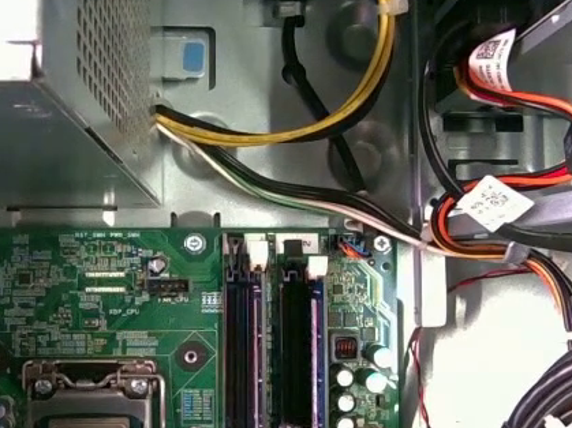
Of the two, point <567, 203> and point <3, 187>, the one nearest the camera is point <567, 203>.
The camera is separated from point <213, 308> by 21 cm.
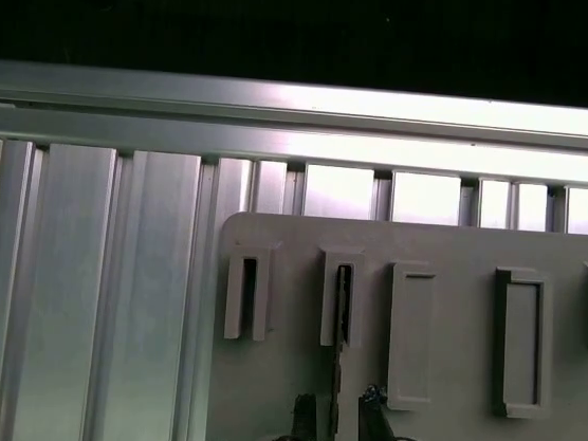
Of the two, point <357, 333> and point <279, 275>, the one nearest the camera is point <357, 333>.
The camera is separated from point <409, 106> by 19 cm.
